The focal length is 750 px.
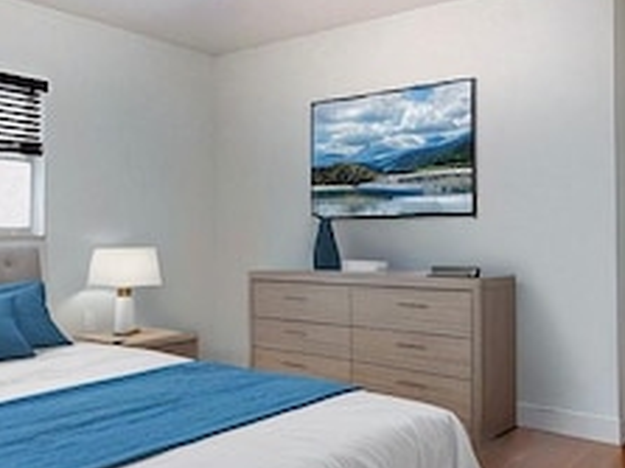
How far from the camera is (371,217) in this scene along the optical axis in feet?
16.9

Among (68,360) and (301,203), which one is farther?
(301,203)

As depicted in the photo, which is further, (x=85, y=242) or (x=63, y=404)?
(x=85, y=242)

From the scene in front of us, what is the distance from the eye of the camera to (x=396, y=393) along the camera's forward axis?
14.8ft

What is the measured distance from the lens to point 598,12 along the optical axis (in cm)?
433

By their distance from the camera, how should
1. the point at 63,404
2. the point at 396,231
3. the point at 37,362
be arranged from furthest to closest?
1. the point at 396,231
2. the point at 37,362
3. the point at 63,404

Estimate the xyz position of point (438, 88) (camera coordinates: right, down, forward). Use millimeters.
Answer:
(717, -901, 4873)

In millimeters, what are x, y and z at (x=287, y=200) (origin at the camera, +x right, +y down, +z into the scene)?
(-227, -242, 5466)

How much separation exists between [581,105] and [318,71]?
67.3 inches

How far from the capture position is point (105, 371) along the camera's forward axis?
119 inches

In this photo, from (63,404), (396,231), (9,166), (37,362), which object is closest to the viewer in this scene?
(63,404)

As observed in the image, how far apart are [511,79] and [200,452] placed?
3307 mm

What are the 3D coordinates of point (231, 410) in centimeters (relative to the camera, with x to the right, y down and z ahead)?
(-28, 58, 246)

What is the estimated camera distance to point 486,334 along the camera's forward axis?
4285 millimetres

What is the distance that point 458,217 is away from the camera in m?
4.88

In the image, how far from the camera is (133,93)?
16.3ft

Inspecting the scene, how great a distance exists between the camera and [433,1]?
4.80 m

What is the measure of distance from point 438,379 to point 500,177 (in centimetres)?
125

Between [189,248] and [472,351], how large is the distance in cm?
220

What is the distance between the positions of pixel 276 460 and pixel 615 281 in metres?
2.86

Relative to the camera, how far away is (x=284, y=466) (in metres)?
1.99

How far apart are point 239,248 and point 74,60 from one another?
6.34ft
